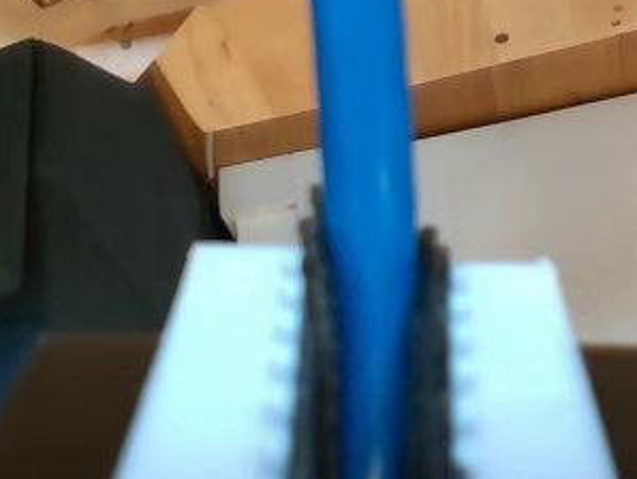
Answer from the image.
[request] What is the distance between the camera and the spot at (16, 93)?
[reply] Approx. 48.9 in
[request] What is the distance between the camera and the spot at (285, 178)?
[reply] Approx. 86.8 in
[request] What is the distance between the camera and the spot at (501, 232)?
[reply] Approx. 79.4 in
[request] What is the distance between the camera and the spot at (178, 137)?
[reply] Approx. 76.2 in
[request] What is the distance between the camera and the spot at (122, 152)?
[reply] Approx. 62.4 in
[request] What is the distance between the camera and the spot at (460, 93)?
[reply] Approx. 82.9 in
